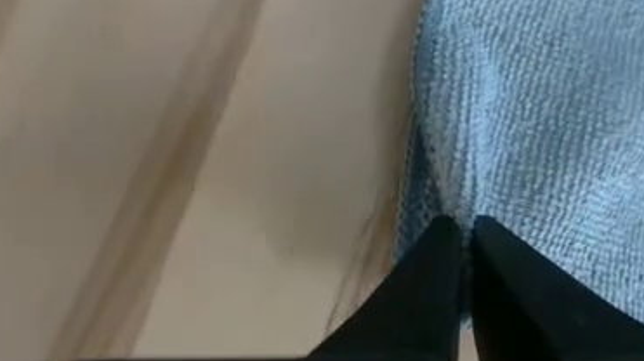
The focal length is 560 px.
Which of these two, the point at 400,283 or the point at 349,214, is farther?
the point at 349,214

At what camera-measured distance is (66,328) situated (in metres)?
0.123

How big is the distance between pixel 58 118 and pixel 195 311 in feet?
0.158

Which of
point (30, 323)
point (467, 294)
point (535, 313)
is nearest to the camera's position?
point (535, 313)

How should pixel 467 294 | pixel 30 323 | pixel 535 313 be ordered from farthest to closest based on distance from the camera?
pixel 30 323
pixel 467 294
pixel 535 313

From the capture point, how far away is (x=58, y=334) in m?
0.122

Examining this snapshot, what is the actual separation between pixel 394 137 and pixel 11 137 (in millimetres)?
79

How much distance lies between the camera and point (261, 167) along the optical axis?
12.7 centimetres

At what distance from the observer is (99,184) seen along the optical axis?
0.404ft

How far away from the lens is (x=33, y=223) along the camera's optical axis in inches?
4.78

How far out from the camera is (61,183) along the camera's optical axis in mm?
122

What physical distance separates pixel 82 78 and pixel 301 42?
0.149 feet

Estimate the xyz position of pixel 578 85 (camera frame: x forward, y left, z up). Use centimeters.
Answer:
(12.7, -6.2, 2.3)

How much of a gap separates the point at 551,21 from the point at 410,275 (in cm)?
8.3

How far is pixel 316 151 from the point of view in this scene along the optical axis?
5.08 inches

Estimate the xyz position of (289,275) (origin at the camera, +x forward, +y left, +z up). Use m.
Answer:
(0.129, 0.007, -0.021)

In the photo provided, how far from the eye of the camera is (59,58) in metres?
0.122

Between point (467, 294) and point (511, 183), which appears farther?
point (511, 183)

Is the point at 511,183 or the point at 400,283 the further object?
the point at 511,183

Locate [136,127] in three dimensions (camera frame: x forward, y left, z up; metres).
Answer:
(0.124, 0.038, 0.011)

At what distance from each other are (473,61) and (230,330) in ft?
0.261

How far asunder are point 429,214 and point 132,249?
6.3 cm

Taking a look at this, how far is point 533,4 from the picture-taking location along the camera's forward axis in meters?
0.128
